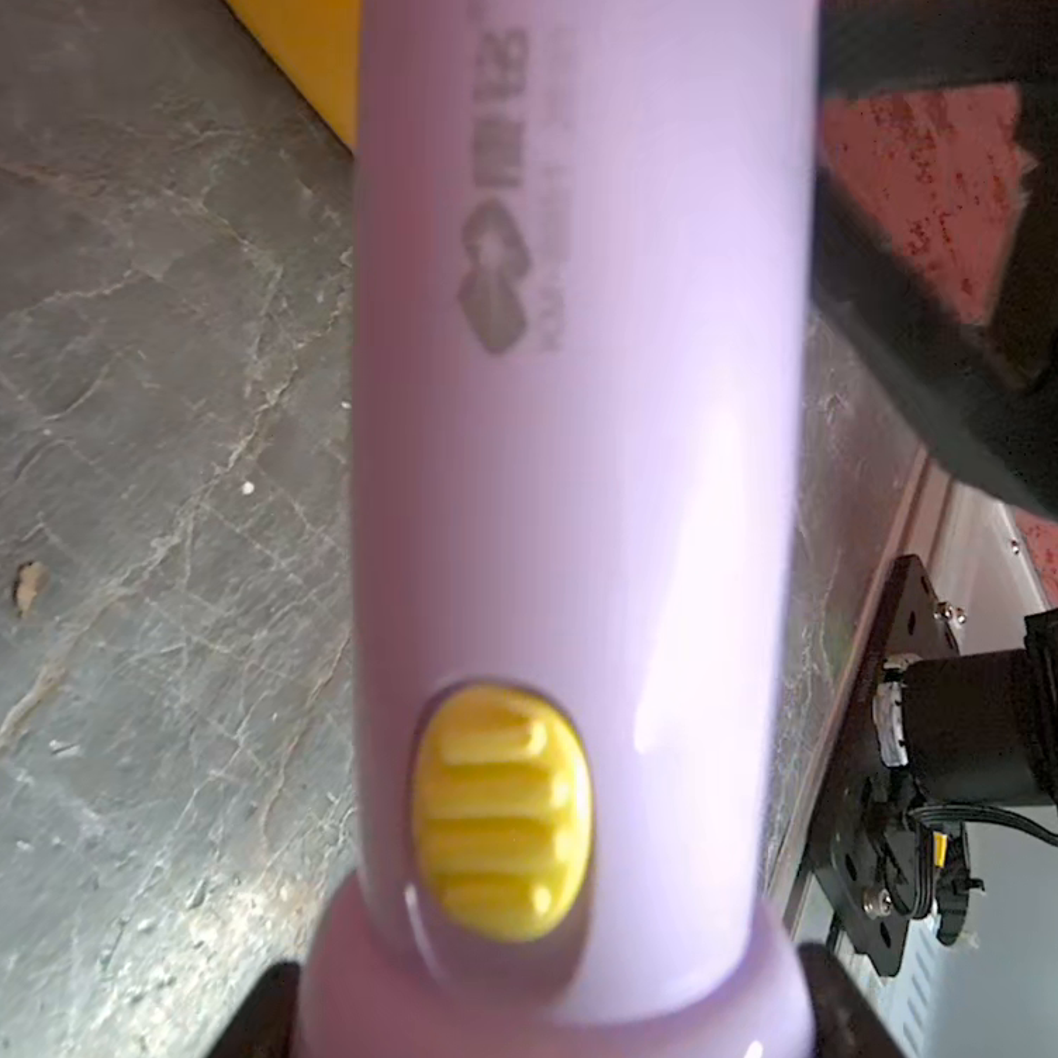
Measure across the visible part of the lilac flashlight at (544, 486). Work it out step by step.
True size ≈ 3.2 cm
Opposite edges: (350, 486), (796, 488)
Size in the image = sqrt((796 - 350)^2 + (488 - 486)^2) = 446 px
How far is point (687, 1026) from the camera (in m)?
0.07
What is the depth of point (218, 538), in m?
0.21
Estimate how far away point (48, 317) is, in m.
0.20
